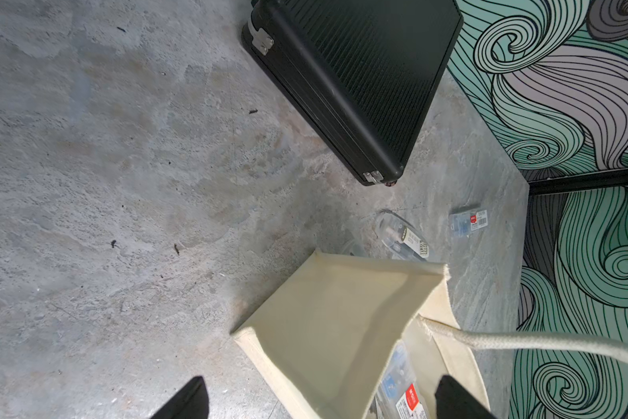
From the wrist cam's viewpoint, getting the tool on the black briefcase at pixel column 352, row 50 means going up.
Looking down the gripper's axis, the fingertips are behind the black briefcase at pixel column 352, row 50 by 254 mm.
The depth of the canvas bag at pixel column 320, row 338 is 196 mm.
Compared with the jaws, the black briefcase at pixel column 352, row 50 is off to the right.
Lining my fingers up with the canvas bag at pixel column 320, row 338 takes a sideways move of 1 mm to the left.
